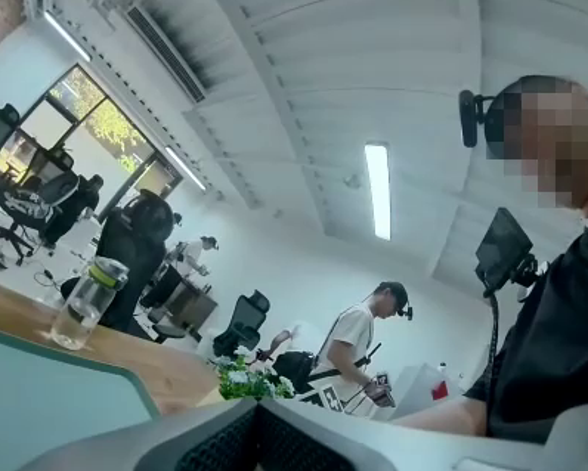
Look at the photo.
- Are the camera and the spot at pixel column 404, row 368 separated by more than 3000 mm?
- no
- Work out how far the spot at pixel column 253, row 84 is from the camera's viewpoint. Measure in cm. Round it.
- That's 238 cm.
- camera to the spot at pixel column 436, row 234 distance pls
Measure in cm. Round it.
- Close to 255 cm.
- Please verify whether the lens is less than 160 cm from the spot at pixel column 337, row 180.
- no
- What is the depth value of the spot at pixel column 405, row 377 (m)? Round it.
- Maybe 1.91 m.
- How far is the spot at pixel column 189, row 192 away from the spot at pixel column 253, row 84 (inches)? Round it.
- I get 161 in.
